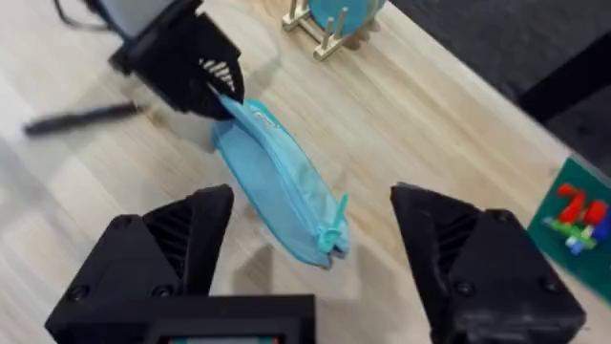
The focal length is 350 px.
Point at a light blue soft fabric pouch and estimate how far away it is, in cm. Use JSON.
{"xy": [300, 210], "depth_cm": 35.2}
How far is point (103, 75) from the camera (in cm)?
46.2
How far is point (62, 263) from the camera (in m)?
0.386
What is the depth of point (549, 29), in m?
1.774
